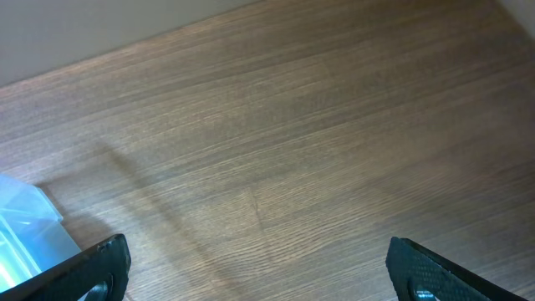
the container seen at (x=24, y=230) left-right offset = left by 247 mm
the container seen at (x=24, y=230) depth = 275 mm
